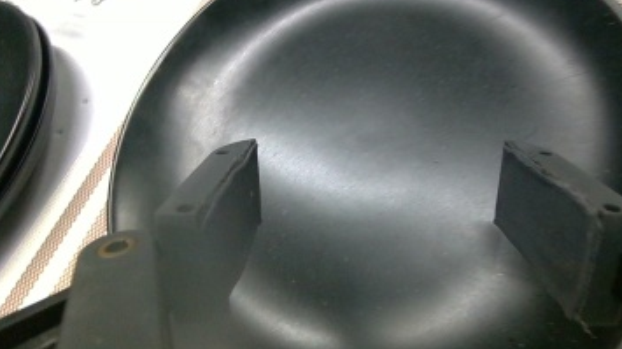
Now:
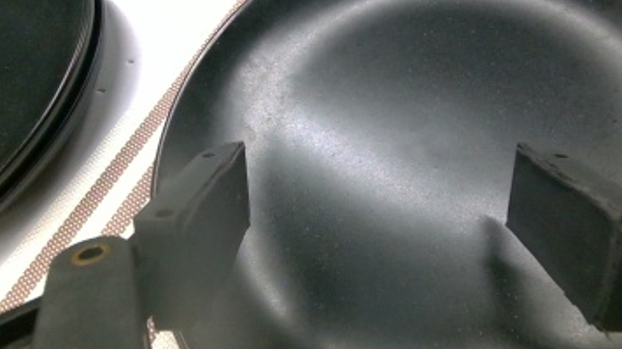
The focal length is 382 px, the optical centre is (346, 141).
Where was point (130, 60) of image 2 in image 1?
[83, 100]
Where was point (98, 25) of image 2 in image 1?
[48, 69]
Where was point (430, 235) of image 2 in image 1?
[366, 212]
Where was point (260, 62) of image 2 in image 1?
[201, 82]
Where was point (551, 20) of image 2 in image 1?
[452, 8]
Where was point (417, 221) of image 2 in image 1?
[354, 202]
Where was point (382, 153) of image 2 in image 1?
[319, 146]
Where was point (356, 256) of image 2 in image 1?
[303, 242]
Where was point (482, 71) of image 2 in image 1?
[399, 60]
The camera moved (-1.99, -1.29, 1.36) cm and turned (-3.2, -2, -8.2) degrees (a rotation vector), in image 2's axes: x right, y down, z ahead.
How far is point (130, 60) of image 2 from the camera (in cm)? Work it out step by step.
Same point in image 1: (83, 100)
Lens distortion: small
Corrected for the turn = (83, 100) rotated by (3.2, 2, 8.2) degrees = (109, 44)
Parallax in x = 109 - 130 = -21 px
Pixels from centre = 109 - 346 = -237 px
Depth = (focal length * move right - pixels from centre * move ahead) / parallax = (382 * (-1.99) - (-237) * 1.36) / (-21) = (-760.18 - (-322.32)) / (-21) = -437.86 / (-21) = 20.9 cm
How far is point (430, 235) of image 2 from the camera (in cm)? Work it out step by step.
Same point in image 1: (366, 212)
Lens distortion: small
Corrected for the turn = (366, 212) rotated by (3.2, 2, 8.2) degrees = (370, 193)
Parallax in x = 370 - 430 = -60 px
Pixels from centre = 370 - 346 = 24 px
Depth = (focal length * move right - pixels from centre * move ahead) / parallax = (382 * (-1.99) - 24 * 1.36) / (-60) = (-760.18 - 32.64) / (-60) = -792.82 / (-60) = 13.2 cm
